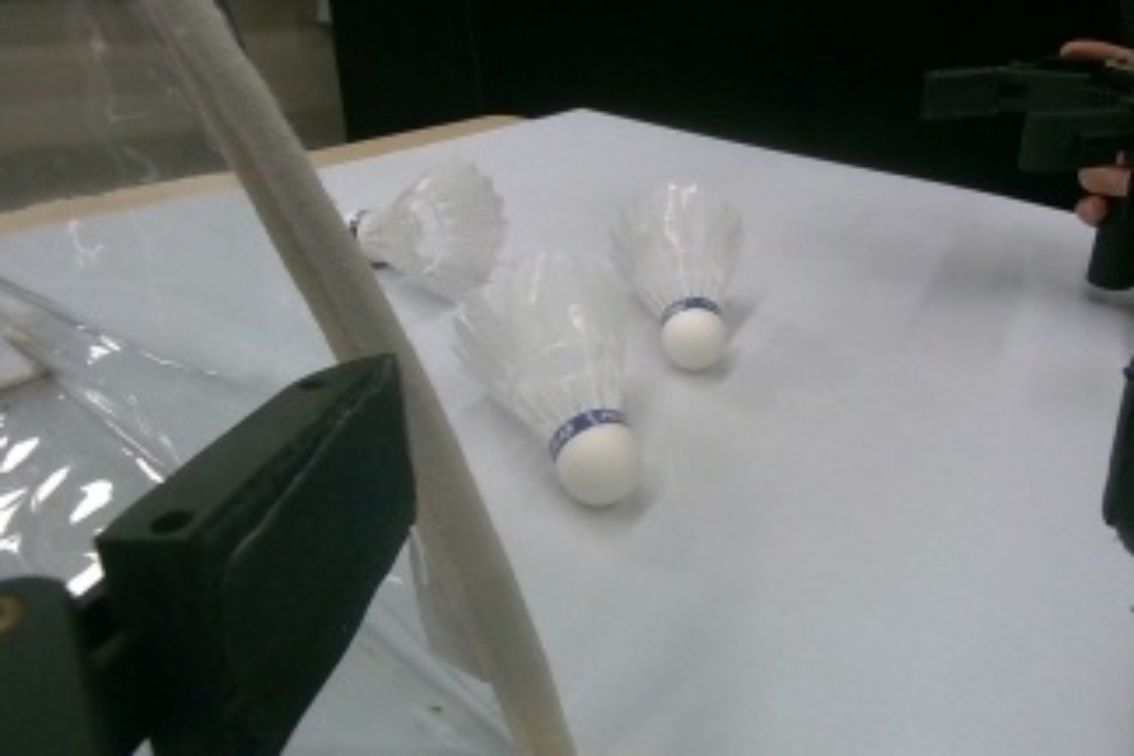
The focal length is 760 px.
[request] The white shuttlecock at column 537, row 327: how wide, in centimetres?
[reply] Approximately 4.6 centimetres.
